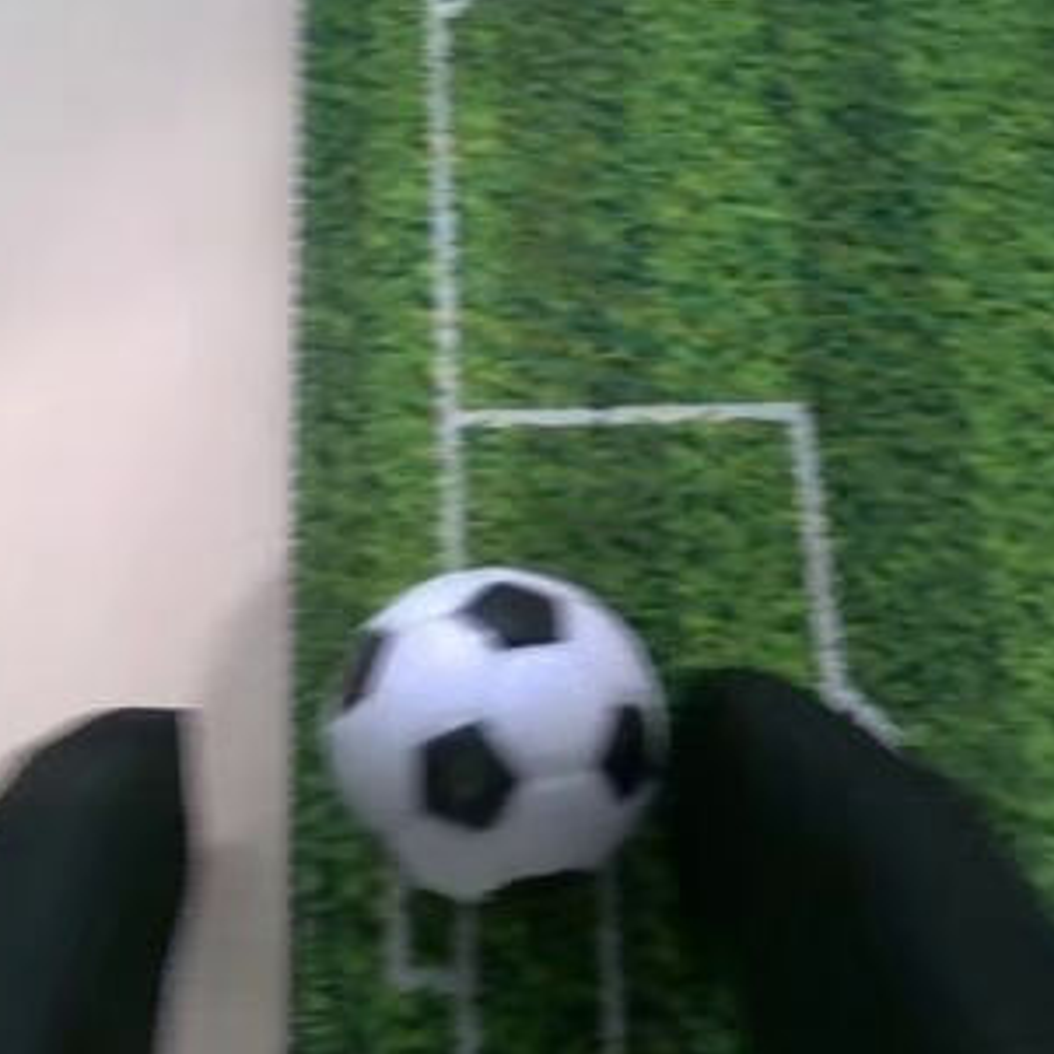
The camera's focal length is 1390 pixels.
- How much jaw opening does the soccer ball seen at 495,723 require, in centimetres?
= 2.1
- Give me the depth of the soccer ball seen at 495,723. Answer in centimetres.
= 8.5
